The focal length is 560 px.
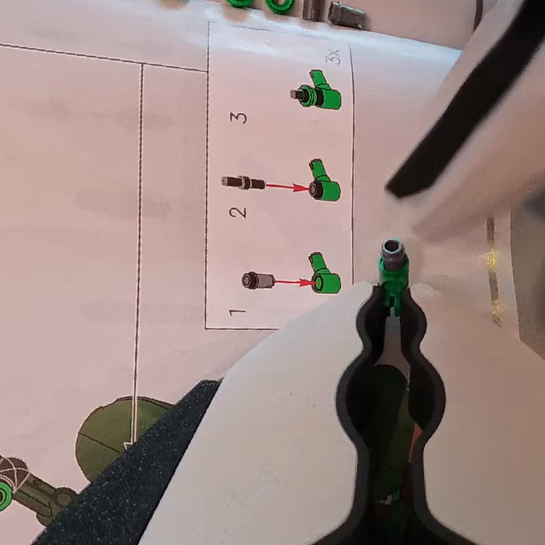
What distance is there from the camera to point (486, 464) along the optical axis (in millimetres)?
72

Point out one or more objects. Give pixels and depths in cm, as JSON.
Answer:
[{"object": "green connector", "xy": [394, 280], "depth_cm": 12.9}]

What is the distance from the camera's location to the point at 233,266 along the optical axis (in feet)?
0.471

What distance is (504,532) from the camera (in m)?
0.062

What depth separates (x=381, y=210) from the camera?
0.152m
